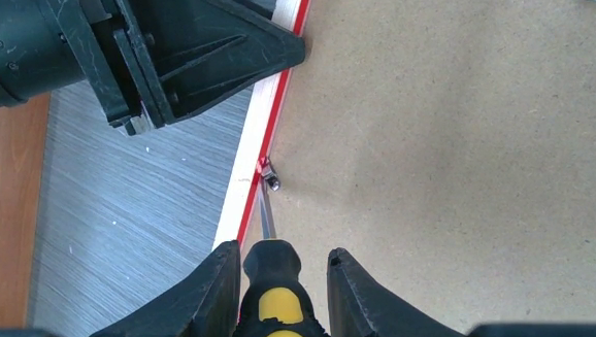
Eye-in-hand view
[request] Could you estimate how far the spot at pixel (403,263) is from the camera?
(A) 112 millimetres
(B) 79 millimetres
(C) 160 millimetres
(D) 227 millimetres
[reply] (D)
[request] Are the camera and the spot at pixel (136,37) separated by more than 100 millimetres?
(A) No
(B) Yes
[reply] (B)
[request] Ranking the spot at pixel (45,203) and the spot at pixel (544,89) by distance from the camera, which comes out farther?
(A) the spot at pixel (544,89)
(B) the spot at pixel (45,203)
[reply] (B)
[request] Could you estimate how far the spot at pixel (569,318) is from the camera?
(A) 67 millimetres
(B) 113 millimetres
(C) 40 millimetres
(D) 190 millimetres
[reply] (D)
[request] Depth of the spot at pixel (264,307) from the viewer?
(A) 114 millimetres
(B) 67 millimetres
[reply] (A)
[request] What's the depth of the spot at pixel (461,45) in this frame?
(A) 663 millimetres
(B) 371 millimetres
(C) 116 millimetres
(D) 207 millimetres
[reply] (D)
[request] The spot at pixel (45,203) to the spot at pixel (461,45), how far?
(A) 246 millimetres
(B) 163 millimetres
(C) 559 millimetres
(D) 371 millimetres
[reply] (D)
